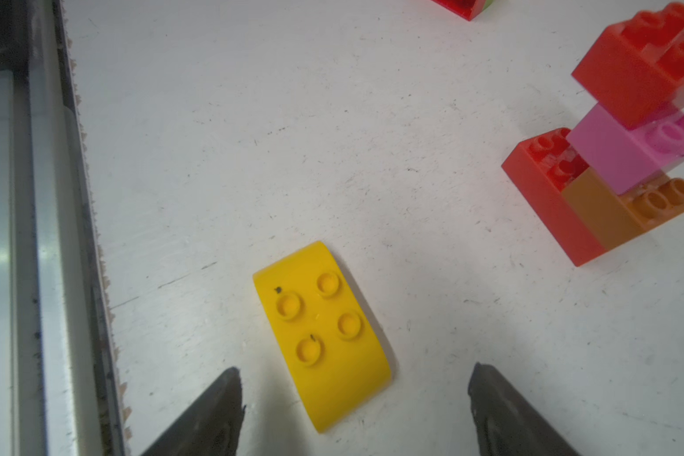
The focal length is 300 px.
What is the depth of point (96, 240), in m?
0.134
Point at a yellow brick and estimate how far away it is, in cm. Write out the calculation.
Position in the image: (332, 350)
Edges: (283, 354), (364, 314)
Span in the image = √((364 − 283)² + (354 − 314)²) = 90 px
True span ≈ 3.1 cm
Distance = focal length × true span / span in the image = 300 × 3.1 / 90 = 10.3 cm
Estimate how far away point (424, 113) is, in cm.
18.7
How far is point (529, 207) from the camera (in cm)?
16.0
